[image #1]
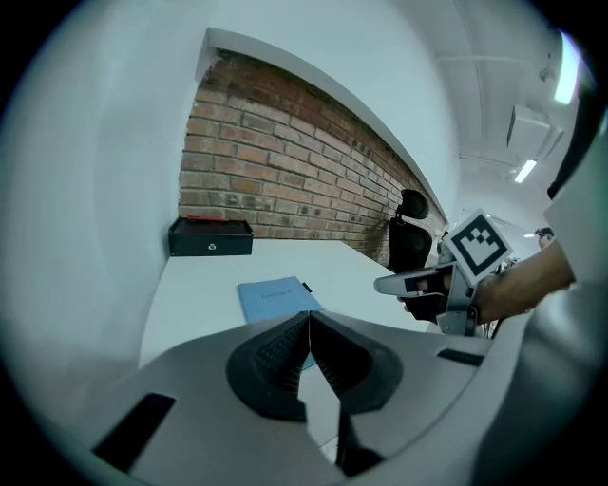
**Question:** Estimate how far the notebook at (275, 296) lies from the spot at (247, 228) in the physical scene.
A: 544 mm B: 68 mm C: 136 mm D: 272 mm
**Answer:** D

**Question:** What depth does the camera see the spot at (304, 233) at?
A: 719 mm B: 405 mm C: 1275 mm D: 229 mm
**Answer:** A

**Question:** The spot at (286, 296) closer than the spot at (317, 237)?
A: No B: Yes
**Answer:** B

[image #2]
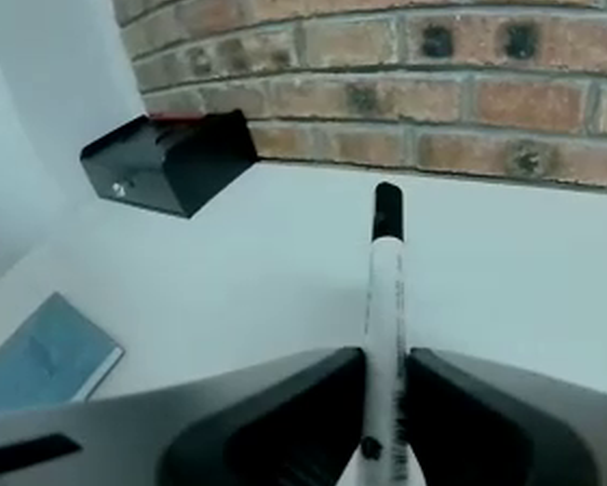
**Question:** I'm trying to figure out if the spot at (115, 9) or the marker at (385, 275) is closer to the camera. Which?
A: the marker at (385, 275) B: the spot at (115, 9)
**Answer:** A

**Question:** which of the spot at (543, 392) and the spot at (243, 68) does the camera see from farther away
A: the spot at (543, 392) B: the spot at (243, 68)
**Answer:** B

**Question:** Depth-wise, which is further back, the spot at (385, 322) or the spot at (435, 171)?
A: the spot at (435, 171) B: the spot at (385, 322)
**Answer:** A

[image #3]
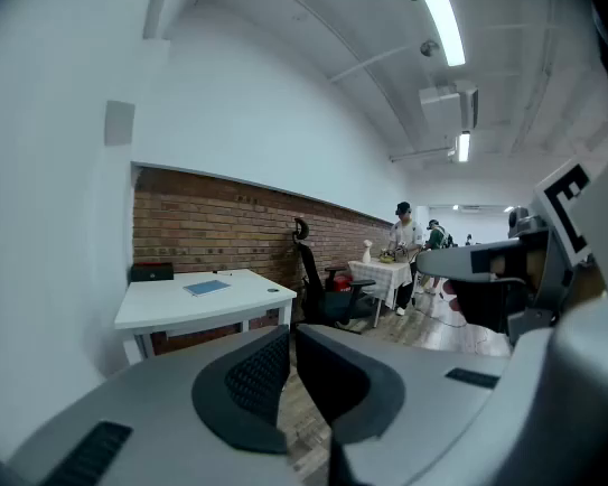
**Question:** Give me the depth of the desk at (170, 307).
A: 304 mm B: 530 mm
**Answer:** B

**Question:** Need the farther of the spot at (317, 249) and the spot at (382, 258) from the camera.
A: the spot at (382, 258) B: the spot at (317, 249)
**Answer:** A

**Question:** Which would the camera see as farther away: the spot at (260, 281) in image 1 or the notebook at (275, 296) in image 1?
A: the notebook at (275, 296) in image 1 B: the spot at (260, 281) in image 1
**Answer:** B

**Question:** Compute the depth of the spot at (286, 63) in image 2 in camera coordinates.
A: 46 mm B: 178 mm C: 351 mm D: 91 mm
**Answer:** C

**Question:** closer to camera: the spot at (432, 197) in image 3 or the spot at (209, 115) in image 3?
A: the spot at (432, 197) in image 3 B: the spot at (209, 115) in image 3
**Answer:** B

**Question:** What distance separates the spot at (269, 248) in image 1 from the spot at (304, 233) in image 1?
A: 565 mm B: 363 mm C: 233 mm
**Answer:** C

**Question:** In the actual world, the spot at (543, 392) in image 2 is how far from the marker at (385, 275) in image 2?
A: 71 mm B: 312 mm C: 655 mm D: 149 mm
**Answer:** A

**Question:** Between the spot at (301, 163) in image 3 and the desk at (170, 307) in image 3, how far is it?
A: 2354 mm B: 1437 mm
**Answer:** B

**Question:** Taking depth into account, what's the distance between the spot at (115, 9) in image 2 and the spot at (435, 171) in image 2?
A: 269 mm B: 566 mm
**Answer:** B

